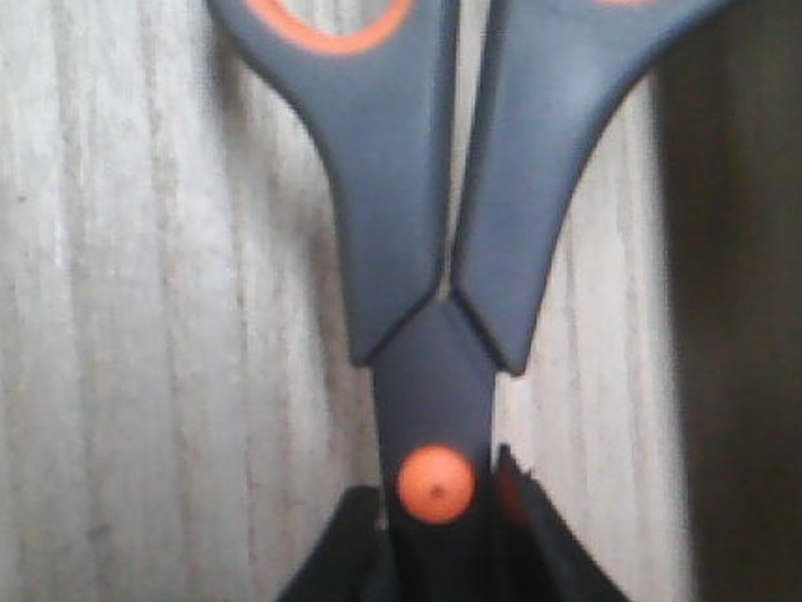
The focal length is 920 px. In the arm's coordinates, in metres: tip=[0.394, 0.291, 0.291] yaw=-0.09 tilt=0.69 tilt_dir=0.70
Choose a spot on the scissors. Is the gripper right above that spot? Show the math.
Scissors: pixel (475, 569)
Going straight down, the gripper lands at: (453, 556)
Offset right in the image ~ -0.002 m
Offset up in the image ~ 0.000 m
Image right, in the arm's axes = (cos(yaw), sin(yaw)) = (cos(-0.09), sin(-0.09)) = (0.996, -0.090)
Image up, in the arm's axes = (-sin(yaw), cos(yaw)) = (0.090, 0.996)
Move = offset right * image right + offset up * image up = -0.002 * (0.996, -0.090) + 0.000 * (0.090, 0.996) = (-0.002, 0.000) m
Goal = tip + move = (0.394, 0.291) + (-0.002, 0.000) = (0.392, 0.291) m
Length of the move = sqrt((-0.002)**2 + 0.000**2) = 0.002 m
Lined up (within 0.02 m)? 0.002 < 0.02, so yes
